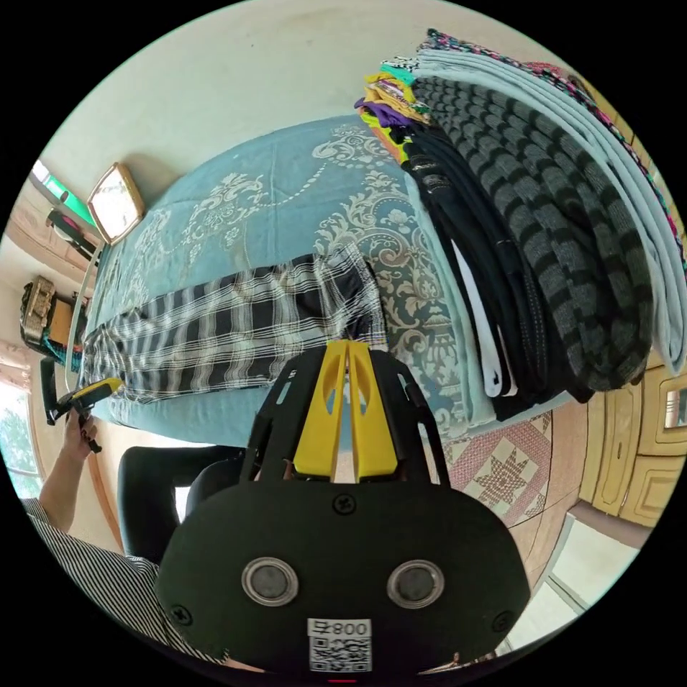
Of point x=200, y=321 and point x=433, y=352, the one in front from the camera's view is point x=433, y=352.
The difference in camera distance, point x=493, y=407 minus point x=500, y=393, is 32 millimeters.
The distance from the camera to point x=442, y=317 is 270 millimeters.
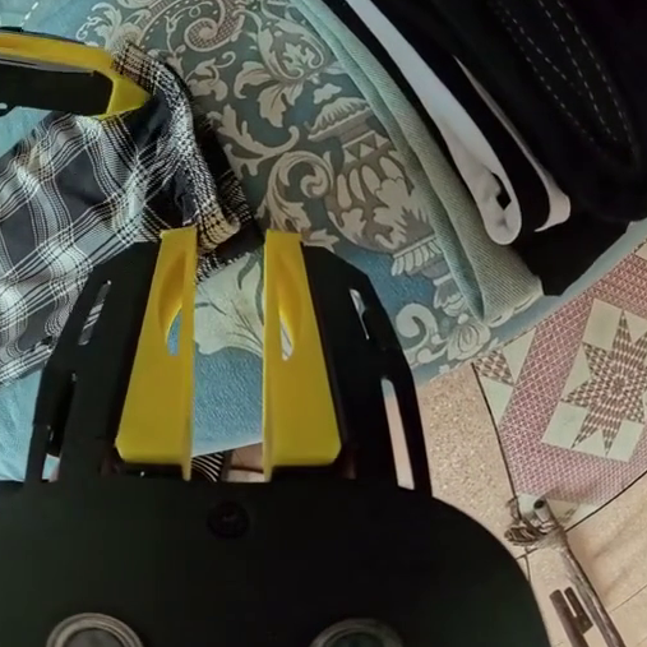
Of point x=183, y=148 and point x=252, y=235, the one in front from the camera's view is point x=183, y=148.
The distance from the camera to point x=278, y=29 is 194 millimeters.
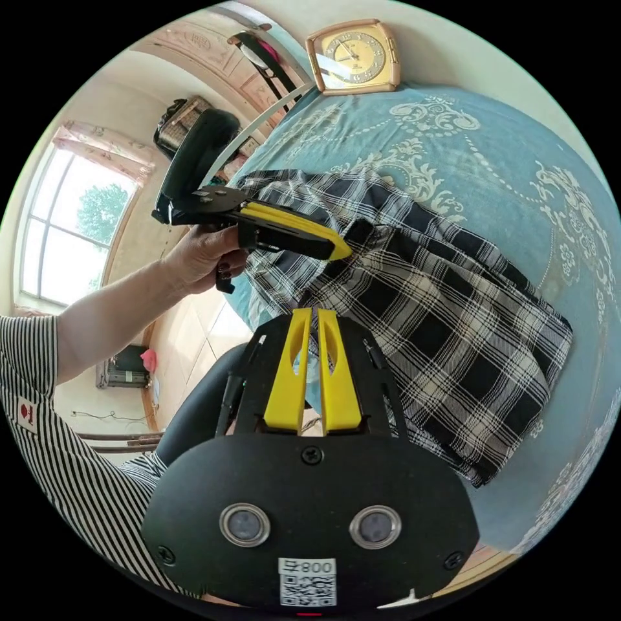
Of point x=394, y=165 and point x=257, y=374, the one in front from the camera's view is point x=257, y=374.
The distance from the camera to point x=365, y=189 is 258 millimeters.
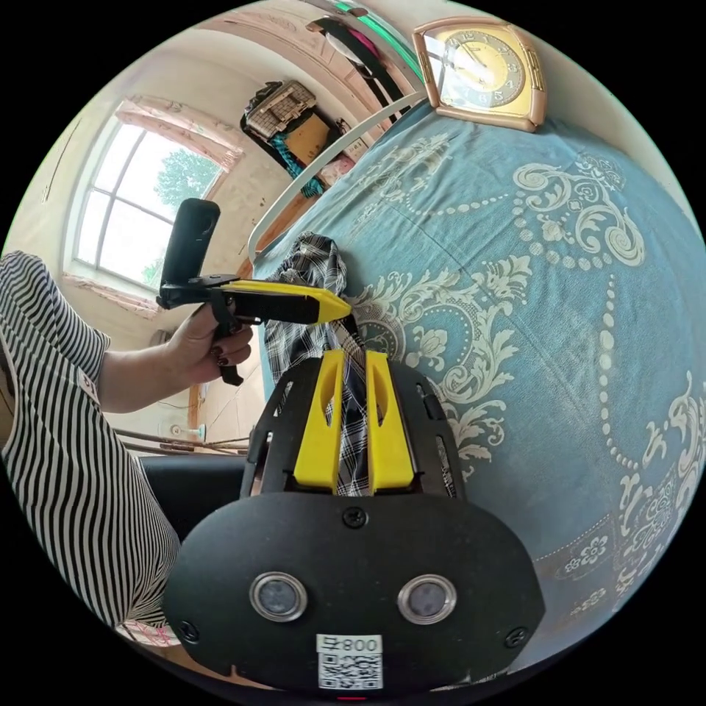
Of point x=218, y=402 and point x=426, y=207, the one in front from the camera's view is point x=426, y=207.
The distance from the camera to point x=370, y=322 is 324 millimeters.
